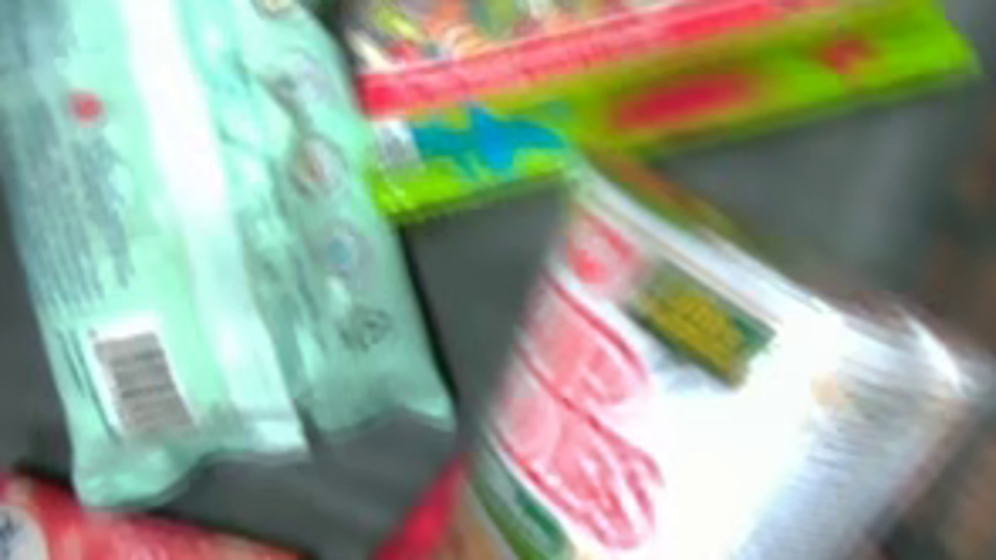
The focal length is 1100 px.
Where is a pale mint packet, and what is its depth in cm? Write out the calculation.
Position in the image: (153, 65)
Endpoints: (8, 196), (354, 105)
Size in pixels = √((354 - 8)² + (196 - 105)²) = 358 px
Physical size ≈ 7.1 cm
Depth = focal length · physical size / size in pixels = 1100 · 7.1 / 358 = 21.8 cm
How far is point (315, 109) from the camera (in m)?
0.232
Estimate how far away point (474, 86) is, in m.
0.232
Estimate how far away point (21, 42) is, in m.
0.212
